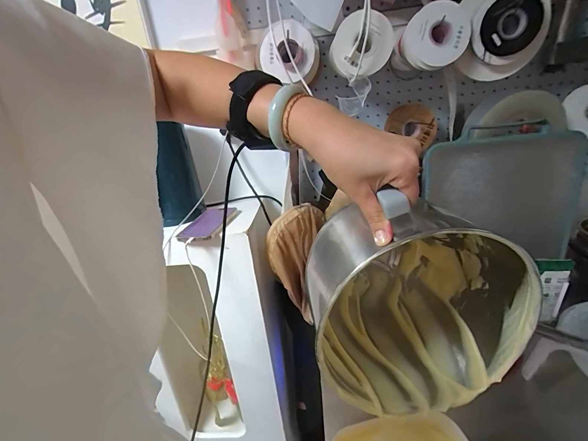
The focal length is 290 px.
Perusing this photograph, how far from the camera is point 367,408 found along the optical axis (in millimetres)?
323

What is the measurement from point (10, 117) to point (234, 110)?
0.162m

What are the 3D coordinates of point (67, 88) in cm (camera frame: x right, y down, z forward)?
(-16.2, -9.4, 21.1)

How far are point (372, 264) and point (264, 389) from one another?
491mm

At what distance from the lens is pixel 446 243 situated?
0.421m

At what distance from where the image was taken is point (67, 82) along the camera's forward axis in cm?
21.1

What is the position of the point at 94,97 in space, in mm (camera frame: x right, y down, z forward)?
(-155, -95, 228)

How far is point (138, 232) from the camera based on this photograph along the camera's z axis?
0.245 m

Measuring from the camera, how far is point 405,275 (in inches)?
18.51

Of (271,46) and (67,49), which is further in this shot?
(271,46)

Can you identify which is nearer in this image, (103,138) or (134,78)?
(103,138)

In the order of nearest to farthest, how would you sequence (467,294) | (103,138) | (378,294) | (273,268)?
(103,138) → (467,294) → (378,294) → (273,268)

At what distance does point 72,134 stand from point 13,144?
0.121ft

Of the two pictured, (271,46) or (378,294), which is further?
(271,46)

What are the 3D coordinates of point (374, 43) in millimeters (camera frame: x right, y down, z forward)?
(144, -318, 528)

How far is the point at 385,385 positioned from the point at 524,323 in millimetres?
167

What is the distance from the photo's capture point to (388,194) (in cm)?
25.1

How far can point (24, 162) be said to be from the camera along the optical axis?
0.613ft

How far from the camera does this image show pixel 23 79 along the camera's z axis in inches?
7.29

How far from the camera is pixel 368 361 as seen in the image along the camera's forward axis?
0.388 m

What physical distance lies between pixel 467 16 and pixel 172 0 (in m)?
0.737

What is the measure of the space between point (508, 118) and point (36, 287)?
2.445 ft

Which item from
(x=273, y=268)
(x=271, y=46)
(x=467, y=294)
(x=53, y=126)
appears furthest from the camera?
(x=273, y=268)
